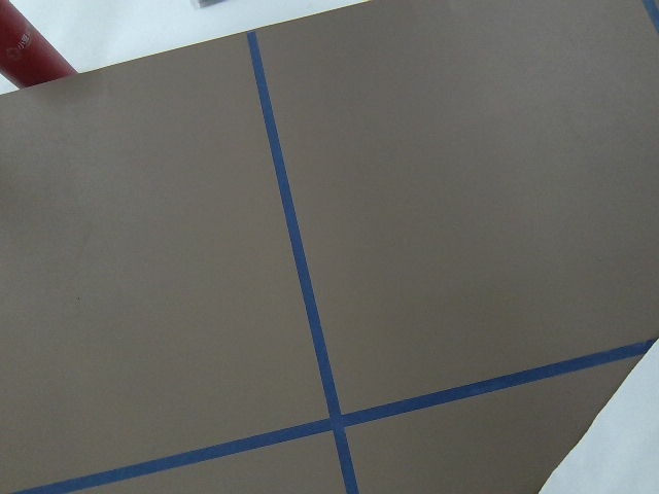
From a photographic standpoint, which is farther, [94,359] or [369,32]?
[369,32]

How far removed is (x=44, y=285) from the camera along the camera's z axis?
17.79 inches

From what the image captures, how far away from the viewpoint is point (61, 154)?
484 millimetres

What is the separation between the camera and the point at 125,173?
0.47 meters

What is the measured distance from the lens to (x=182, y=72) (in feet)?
1.63

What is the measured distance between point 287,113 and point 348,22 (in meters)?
0.12

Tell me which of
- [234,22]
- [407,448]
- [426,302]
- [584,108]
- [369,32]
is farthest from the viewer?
[234,22]

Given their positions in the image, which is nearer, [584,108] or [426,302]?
[426,302]

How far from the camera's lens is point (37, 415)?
1.391ft

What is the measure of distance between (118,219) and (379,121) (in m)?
0.27

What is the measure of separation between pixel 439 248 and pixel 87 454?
1.175 ft

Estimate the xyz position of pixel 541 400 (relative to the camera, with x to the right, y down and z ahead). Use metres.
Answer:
(0.176, 0.126, 0.398)

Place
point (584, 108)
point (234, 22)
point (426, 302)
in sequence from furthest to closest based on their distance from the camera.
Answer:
1. point (234, 22)
2. point (584, 108)
3. point (426, 302)

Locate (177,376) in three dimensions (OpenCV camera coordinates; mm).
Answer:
(-135, 112, 424)

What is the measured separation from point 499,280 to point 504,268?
0.039 feet

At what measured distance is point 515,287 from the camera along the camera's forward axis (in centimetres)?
42.2

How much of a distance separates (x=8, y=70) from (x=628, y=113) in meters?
0.62

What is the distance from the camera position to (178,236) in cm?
45.5

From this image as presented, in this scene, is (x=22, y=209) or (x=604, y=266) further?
(x=22, y=209)

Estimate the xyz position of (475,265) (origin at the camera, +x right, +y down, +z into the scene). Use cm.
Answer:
(13.0, 1.4, 42.9)

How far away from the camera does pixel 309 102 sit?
47.9 cm

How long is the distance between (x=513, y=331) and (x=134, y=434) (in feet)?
1.11

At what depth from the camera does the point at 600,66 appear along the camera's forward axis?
46.7 cm
